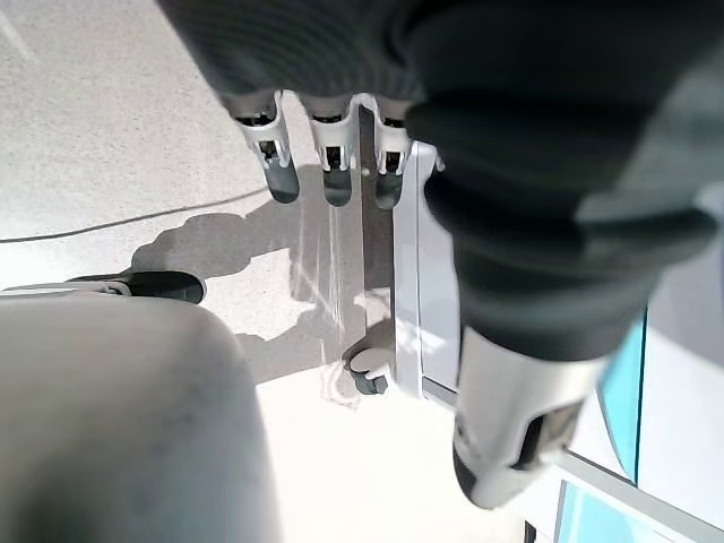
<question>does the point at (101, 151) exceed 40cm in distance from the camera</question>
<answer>yes</answer>
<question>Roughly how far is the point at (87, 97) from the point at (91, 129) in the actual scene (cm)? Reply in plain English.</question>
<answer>The Euclidean distance from the point at (87, 97) to the point at (91, 129) measures 4.8cm.</answer>
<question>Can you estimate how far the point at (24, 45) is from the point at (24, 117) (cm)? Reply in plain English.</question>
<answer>The straight-line distance between the point at (24, 117) and the point at (24, 45) is 10.4cm.</answer>
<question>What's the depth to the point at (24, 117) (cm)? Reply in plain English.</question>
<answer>The distance between the lens and the point at (24, 117) is 52.7cm.</answer>
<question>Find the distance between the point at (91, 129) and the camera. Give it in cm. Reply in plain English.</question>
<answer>The camera sees the point at (91, 129) at a depth of 56.5cm.</answer>
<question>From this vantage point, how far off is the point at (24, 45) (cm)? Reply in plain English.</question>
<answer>By my estimate, the point at (24, 45) is 51.9cm from the camera.</answer>
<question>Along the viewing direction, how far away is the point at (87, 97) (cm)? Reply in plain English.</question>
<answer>The z-distance from the camera to the point at (87, 97) is 55.9cm.</answer>
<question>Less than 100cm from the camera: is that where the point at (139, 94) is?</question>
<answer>yes</answer>
